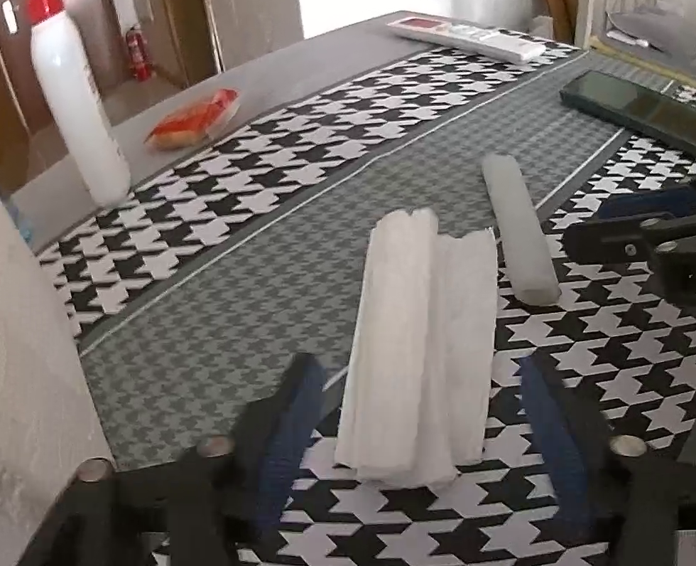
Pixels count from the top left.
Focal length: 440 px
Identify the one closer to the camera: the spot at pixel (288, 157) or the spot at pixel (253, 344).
the spot at pixel (253, 344)

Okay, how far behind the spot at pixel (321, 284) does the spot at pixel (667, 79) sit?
about 0.113m

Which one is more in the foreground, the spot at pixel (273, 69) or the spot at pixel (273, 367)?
the spot at pixel (273, 367)

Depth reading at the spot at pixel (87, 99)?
about 0.239m

